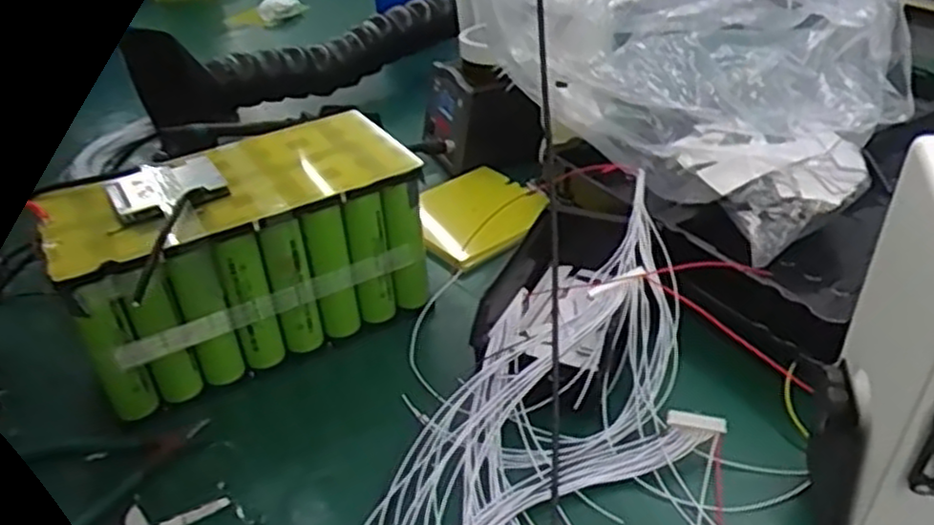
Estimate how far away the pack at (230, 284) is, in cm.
62.0
